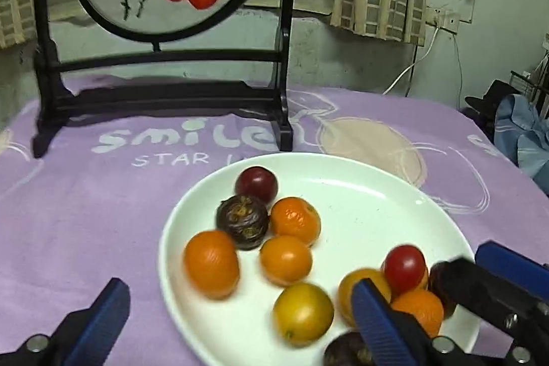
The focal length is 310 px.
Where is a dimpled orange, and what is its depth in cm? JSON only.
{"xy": [210, 264], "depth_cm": 19.0}
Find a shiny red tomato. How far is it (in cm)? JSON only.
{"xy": [403, 262], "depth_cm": 17.1}
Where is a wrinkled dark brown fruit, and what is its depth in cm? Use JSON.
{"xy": [242, 221], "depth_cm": 24.0}
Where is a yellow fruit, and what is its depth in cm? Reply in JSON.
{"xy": [303, 314], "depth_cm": 16.6}
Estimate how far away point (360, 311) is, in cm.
10.5
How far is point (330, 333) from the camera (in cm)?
18.9
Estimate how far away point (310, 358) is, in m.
0.175
